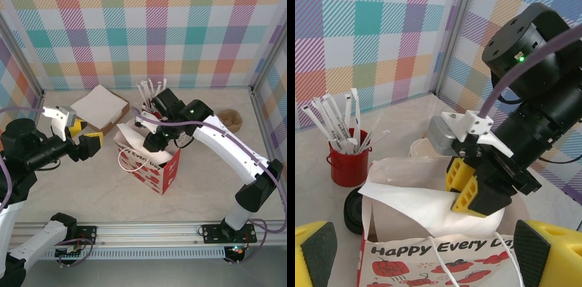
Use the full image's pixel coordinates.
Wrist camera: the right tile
Please say distance from gripper finger tip until the round black lid near (353, 209). Tell me briefly.
My estimate: 43.6 cm.
